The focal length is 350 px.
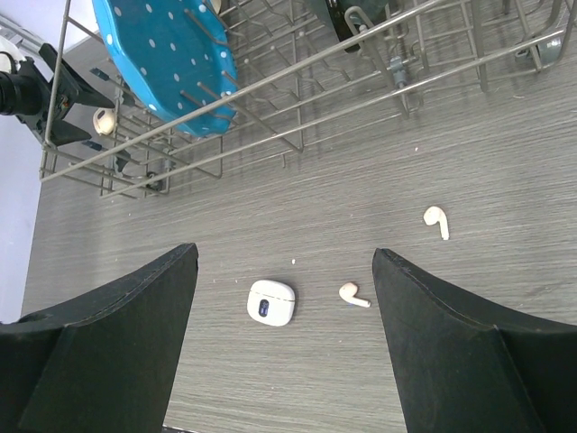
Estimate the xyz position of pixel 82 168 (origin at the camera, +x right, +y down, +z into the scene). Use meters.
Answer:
(-0.207, -0.048, 0.350)

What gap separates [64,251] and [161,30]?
0.464 metres

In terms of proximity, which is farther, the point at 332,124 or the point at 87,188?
the point at 87,188

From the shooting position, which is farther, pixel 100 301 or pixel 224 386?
pixel 224 386

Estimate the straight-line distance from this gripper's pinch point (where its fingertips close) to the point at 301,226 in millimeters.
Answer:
244

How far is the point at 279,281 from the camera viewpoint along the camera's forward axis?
15.46 inches

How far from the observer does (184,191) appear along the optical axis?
1.636 feet

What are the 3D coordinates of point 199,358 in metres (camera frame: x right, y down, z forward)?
(-0.109, 0.172, 0.425)

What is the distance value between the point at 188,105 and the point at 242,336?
25.6cm

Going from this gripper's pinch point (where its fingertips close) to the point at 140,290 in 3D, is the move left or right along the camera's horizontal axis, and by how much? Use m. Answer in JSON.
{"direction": "left", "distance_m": 0.039}

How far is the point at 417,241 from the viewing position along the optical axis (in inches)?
12.96

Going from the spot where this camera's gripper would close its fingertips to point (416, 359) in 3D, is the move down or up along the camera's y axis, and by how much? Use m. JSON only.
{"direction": "down", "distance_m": 0.023}

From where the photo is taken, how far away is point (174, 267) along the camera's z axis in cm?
12.4

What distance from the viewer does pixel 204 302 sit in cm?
44.0

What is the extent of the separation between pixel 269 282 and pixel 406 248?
145 millimetres

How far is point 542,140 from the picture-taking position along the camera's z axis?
296 millimetres

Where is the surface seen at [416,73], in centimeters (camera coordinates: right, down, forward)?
(11.8, -13.4, 32.9)

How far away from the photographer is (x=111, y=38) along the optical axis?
0.874ft

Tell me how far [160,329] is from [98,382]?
3.4cm

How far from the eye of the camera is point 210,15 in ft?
1.337

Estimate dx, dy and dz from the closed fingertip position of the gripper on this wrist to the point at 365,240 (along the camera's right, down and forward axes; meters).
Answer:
(0.079, 0.006, 0.205)

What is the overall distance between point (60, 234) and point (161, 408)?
64.3cm

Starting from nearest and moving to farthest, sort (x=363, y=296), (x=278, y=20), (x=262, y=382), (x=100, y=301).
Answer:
(x=100, y=301), (x=363, y=296), (x=262, y=382), (x=278, y=20)

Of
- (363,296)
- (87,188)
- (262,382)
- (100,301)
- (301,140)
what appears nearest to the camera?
(100,301)

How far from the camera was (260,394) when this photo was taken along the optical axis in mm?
376

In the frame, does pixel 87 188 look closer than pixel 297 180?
No

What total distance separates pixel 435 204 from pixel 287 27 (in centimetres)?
29.9
